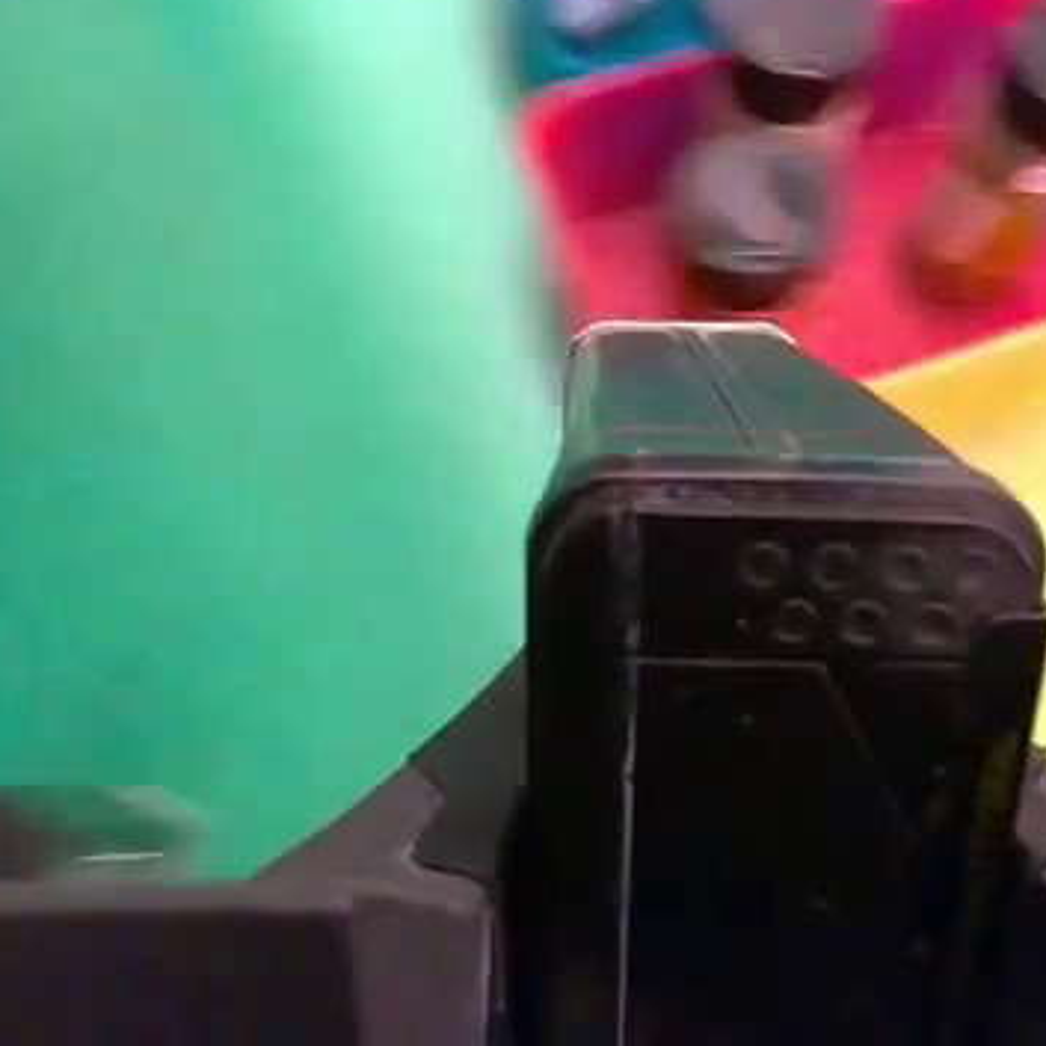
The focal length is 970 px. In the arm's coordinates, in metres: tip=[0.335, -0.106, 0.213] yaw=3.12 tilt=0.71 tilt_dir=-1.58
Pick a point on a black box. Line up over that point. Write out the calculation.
Black box: pixel (783, 573)
Going straight down, the gripper lands at: (696, 683)
Gap right in the picture ≈ 0.001 m
Gap up in the picture ≈ -0.002 m
Picture right, in the arm's axes = (cos(yaw), sin(yaw)) = (cos(3.12), sin(3.12)) = (-1.000, 0.022)
Picture up, in the arm's axes = (-sin(yaw), cos(yaw)) = (-0.022, -1.000)
Move = gap right · picture right + gap up · picture up = 0.001 · (-1.000, 0.022) + (-0.002) · (-0.022, -1.000) = (-0.001, 0.002) m
New position = tip + move = (0.335, -0.106) + (-0.001, 0.002) = (0.334, -0.104) m
Length of the move = √((-0.001)² + 0.002²) = 0.002 m
Lined up already (within 0.02 m)? 0.002 < 0.02, so yes
